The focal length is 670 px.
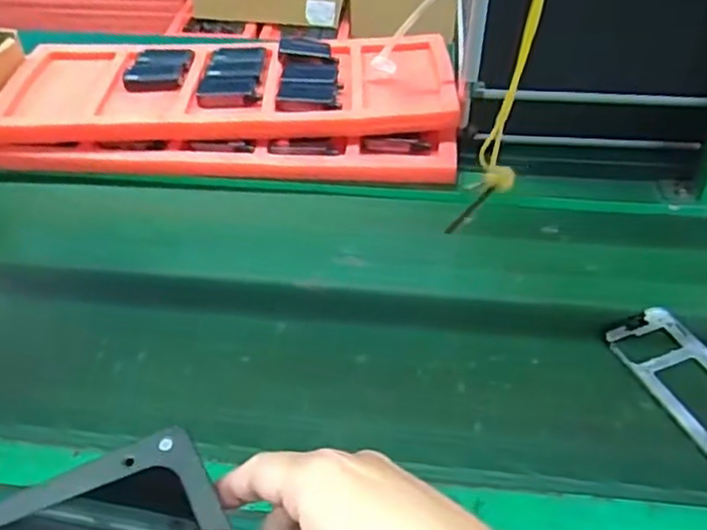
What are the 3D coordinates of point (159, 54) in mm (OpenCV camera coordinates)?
(-260, -282, 889)

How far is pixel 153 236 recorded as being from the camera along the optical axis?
0.73 meters

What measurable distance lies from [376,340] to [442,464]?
0.13 metres

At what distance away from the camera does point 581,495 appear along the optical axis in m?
0.50

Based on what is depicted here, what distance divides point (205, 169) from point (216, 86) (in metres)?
0.12

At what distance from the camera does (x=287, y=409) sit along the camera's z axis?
55.3cm

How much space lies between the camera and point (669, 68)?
2.905ft

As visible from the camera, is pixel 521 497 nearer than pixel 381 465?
No

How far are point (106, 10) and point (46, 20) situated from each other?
0.18 meters

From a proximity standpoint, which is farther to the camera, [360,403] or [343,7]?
[343,7]

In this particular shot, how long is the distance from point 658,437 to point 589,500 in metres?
0.09

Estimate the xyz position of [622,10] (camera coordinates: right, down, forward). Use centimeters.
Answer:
(38.1, -36.1, 94.8)

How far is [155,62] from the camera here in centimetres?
86.9

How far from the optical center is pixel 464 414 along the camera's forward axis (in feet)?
1.79

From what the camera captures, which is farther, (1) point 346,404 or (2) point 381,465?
(1) point 346,404

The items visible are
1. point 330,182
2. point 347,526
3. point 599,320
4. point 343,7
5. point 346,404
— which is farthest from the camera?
point 343,7

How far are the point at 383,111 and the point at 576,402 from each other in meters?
0.40

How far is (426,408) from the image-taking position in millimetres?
551

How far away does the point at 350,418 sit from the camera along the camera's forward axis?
1.784 ft

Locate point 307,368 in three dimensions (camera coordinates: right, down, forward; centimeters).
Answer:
(-4.1, 9.1, 58.3)

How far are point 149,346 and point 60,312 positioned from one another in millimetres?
115

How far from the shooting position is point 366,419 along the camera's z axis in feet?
1.78

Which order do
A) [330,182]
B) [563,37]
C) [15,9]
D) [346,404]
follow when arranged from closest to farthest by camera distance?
[346,404] → [330,182] → [563,37] → [15,9]
